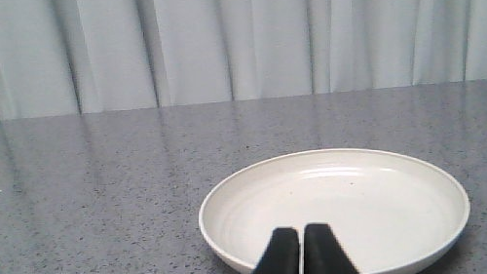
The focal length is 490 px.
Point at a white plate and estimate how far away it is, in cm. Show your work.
Location: (334, 210)
Edge pixels: (202, 201), (464, 227)
Size in the image = √((464 − 202)² + (227 − 201)²) = 263 px
True size ≈ 19.0 cm
Distance from the camera = focal length × true size / size in the image = 490 × 19.0 / 263 = 35.4 cm
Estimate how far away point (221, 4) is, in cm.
74.1
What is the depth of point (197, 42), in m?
0.74
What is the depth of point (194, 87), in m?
0.77
